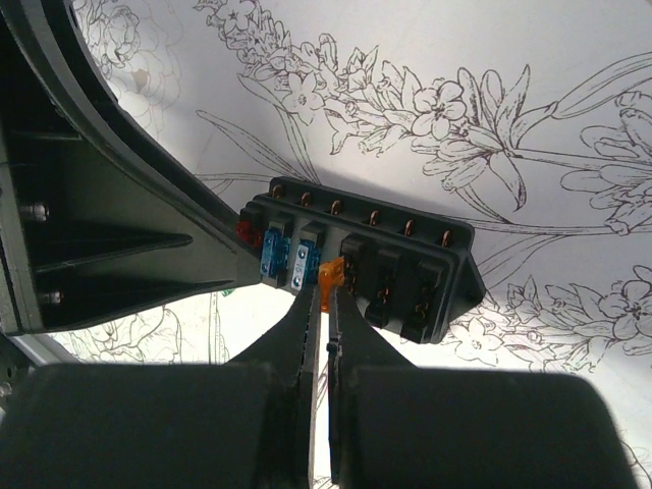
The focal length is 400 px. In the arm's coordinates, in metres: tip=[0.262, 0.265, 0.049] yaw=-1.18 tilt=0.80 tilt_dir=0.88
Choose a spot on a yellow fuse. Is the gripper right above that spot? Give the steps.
Yellow fuse: at (331, 270)
Spot straight below the gripper: (358, 269)
Gap right in the picture ≈ 0.007 m (measured in the arm's xy plane; from this camera angle, the point appears left of the landing spot)
Gap up in the picture ≈ 0.010 m
Picture right, in the arm's axes = (cos(yaw), sin(yaw)) = (cos(-1.18), sin(-1.18)) = (0.381, -0.925)
Picture up, in the arm's axes = (-sin(yaw), cos(yaw)) = (0.925, 0.381)
Move = gap right * picture right + gap up * picture up = 0.007 * (0.381, -0.925) + 0.010 * (0.925, 0.381) = (0.012, -0.003) m
New position = tip + move = (0.262, 0.265) + (0.012, -0.003) = (0.274, 0.262) m
Distance to move = sqrt(0.012^2 + (-0.003)^2) = 0.012 m
Lined up (within 0.02 m)? 0.012 < 0.02, so yes
